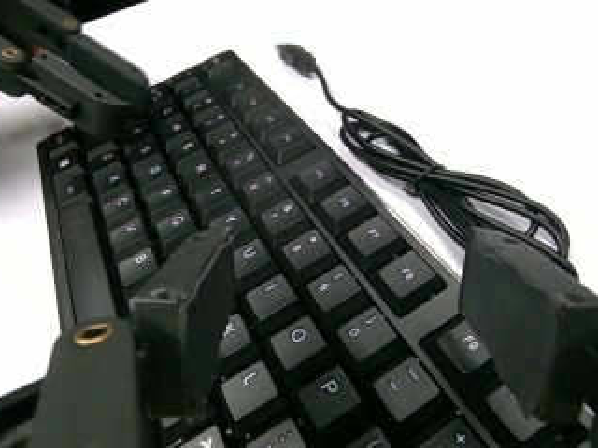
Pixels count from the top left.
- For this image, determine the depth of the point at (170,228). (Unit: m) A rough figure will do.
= 0.17
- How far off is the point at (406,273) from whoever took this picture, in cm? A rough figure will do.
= 13
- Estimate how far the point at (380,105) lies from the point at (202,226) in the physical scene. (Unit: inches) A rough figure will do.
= 5
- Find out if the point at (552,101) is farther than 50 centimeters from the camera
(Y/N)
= N
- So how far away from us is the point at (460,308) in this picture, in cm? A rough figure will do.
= 10
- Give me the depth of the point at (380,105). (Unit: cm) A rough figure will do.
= 22
